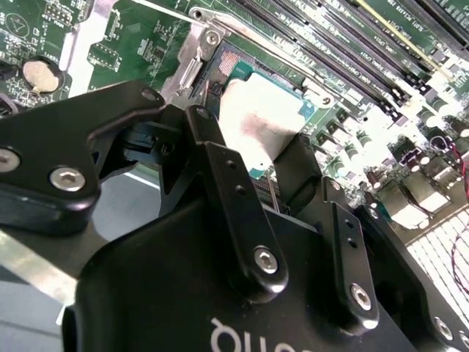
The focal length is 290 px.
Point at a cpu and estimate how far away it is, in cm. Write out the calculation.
Location: (256, 118)
Edge pixels: (225, 91), (287, 144)
Apparent span = √((287 − 225)² + (144 − 91)²) = 82 px
Actual span ≈ 4.4 cm
Distance from the camera = focal length × actual span / apparent span = 290 × 4.4 / 82 = 15.6 cm
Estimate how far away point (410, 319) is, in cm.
9.1
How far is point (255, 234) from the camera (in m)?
0.073
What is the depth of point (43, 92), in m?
0.187
